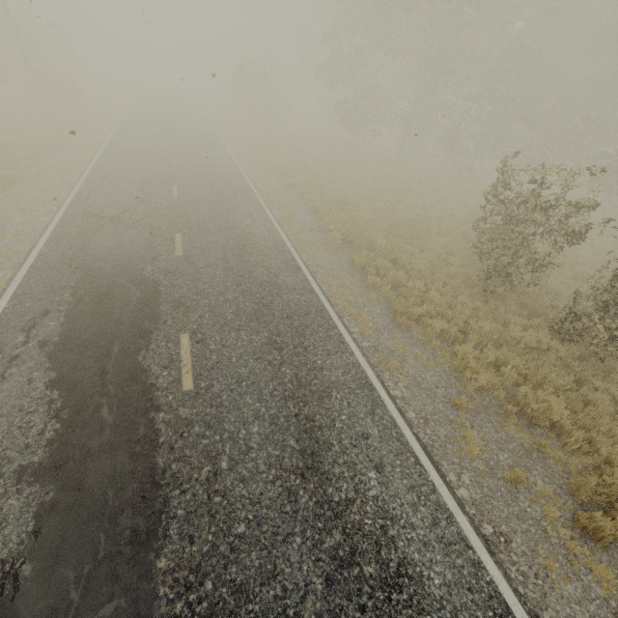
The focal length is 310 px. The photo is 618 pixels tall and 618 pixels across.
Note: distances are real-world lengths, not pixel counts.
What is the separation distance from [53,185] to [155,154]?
255 inches

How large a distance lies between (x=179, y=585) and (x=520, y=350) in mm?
8665

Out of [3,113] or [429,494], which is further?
[3,113]

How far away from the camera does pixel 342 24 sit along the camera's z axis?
21.9 m

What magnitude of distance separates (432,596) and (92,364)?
6.32 m

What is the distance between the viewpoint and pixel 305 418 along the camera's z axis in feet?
17.8

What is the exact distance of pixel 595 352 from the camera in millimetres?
7266

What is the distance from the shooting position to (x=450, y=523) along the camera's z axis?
4488mm

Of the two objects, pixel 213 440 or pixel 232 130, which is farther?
pixel 232 130

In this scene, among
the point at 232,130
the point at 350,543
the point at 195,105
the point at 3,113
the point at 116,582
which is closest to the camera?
the point at 116,582

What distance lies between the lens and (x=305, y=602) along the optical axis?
3.52 meters

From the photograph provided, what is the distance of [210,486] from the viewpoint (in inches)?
170

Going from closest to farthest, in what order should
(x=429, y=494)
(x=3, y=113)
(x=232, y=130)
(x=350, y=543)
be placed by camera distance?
(x=350, y=543) → (x=429, y=494) → (x=3, y=113) → (x=232, y=130)

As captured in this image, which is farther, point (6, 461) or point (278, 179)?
point (278, 179)

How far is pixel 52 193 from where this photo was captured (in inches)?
470

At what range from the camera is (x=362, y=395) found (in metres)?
6.09

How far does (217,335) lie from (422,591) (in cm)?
531

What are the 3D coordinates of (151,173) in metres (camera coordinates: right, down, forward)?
(-7.50, -6.45, 14.69)

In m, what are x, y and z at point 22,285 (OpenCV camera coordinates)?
(-6.74, -0.56, 7.27)

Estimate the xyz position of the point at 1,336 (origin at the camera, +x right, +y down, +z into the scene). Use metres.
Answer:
(-5.97, 0.53, 6.00)

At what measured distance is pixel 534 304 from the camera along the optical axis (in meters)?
9.58

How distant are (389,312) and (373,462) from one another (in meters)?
4.67

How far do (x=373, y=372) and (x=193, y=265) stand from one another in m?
5.76
